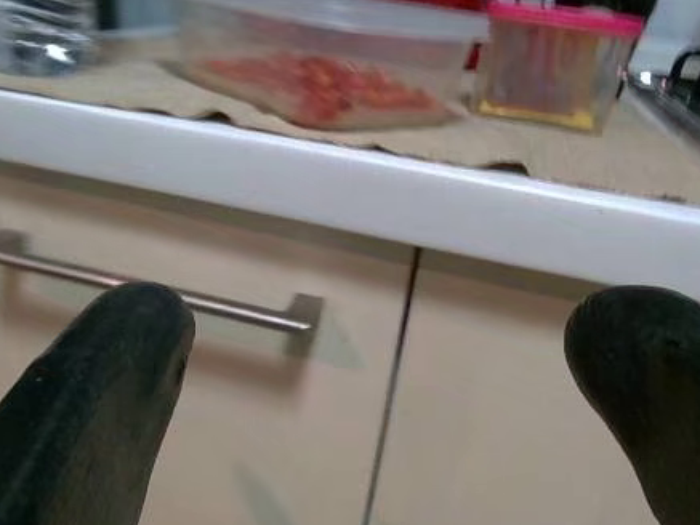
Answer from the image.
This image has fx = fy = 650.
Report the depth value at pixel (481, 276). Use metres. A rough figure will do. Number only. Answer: 0.27
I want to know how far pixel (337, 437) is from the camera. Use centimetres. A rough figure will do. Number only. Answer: 33
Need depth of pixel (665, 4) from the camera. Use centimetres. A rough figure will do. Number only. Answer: 70
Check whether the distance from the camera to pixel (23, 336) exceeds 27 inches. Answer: Nope.
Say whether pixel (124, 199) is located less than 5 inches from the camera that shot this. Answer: Nope.
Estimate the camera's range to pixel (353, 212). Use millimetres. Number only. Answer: 269
